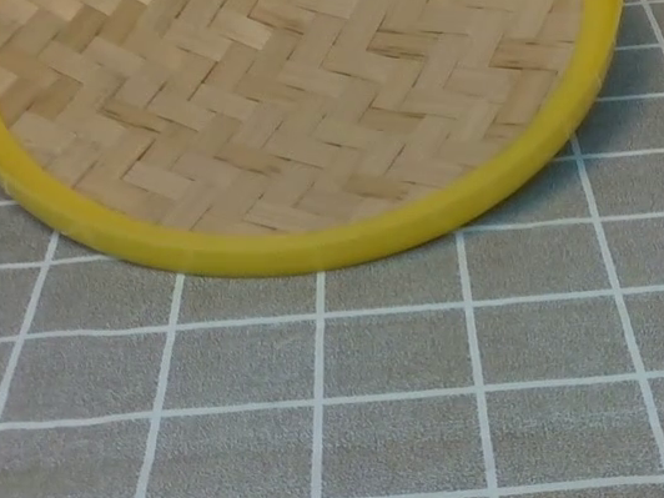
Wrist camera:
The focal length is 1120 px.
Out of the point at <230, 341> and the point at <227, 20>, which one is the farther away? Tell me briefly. The point at <227, 20>, it's more distant.
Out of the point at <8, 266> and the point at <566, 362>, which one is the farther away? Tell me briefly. The point at <8, 266>, it's more distant.
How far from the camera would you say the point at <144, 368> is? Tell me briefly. Roughly 34.8 cm.
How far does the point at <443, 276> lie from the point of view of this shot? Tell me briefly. Its depth is about 36.8 cm.
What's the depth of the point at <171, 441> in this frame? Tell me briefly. The point at <171, 441> sits about 32.2 cm away.
